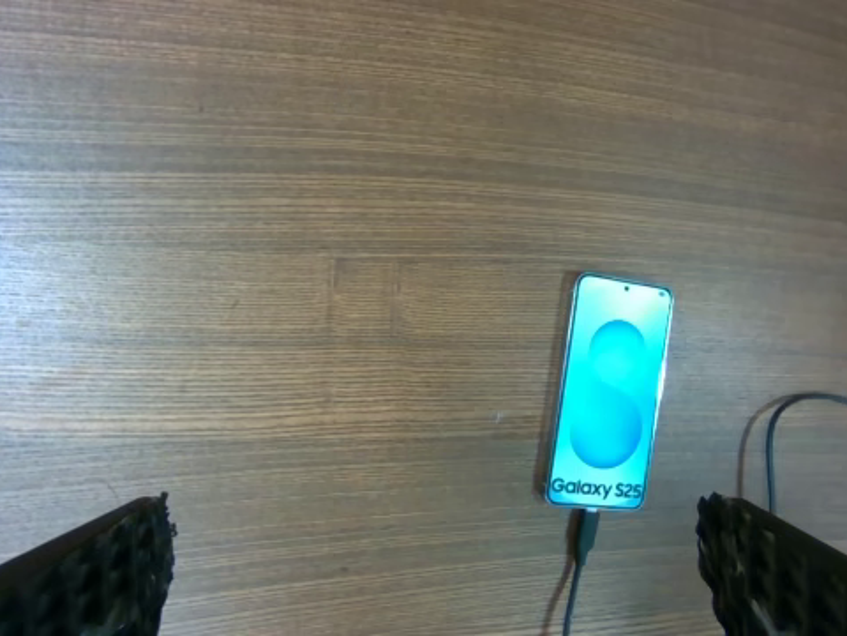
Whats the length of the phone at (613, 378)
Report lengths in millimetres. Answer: 146
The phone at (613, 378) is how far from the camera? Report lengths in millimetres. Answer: 364
